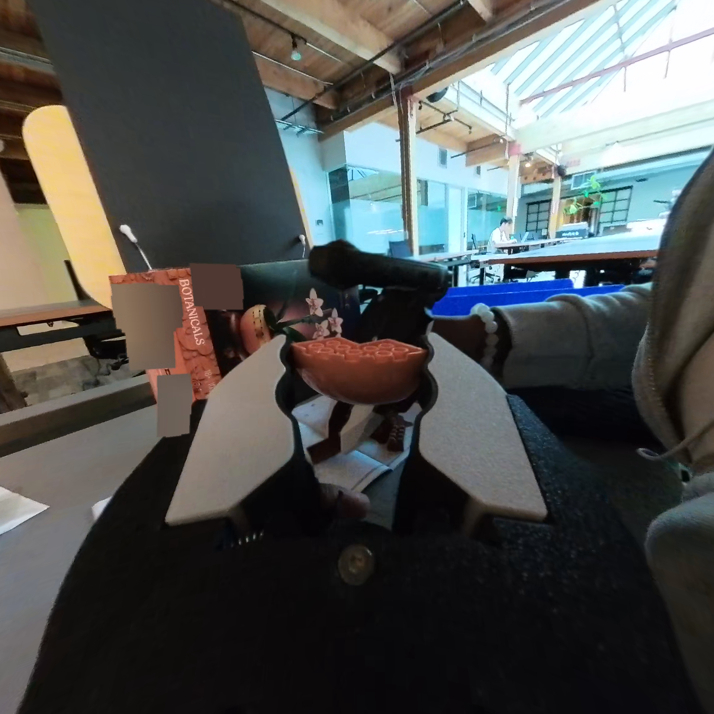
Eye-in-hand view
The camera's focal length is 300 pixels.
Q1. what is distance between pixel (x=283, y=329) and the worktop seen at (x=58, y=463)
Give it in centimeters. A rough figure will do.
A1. 28 cm

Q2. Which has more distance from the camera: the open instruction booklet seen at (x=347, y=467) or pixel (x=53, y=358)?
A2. pixel (x=53, y=358)

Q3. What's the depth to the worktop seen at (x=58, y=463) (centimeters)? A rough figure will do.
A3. 33 cm

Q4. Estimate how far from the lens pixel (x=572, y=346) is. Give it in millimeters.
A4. 259 mm

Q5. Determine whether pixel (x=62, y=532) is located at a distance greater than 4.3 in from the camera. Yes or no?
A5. yes

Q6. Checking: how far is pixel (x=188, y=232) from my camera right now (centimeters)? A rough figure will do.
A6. 41 cm

